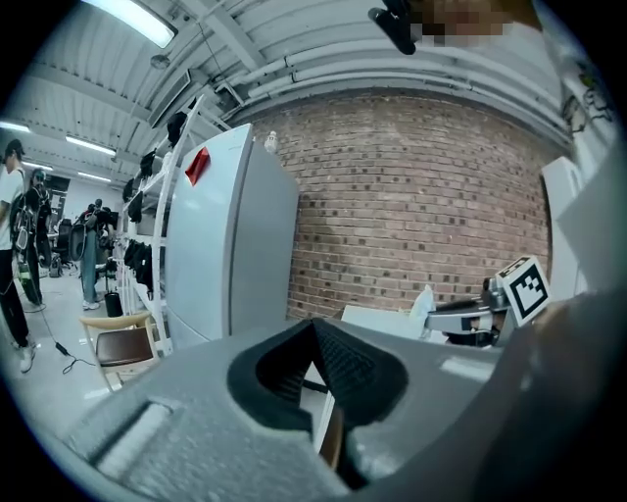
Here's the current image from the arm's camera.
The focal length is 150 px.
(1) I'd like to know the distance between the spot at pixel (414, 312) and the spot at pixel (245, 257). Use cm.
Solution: Approximately 55.7 centimetres
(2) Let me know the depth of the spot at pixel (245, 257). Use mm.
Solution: Approximately 549 millimetres
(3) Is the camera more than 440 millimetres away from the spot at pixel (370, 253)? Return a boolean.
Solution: True
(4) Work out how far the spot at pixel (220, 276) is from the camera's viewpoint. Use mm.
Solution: Approximately 446 millimetres
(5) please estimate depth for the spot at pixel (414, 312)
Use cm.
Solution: Approximately 19.4 centimetres
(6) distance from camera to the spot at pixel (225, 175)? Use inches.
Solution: Approximately 17.7 inches
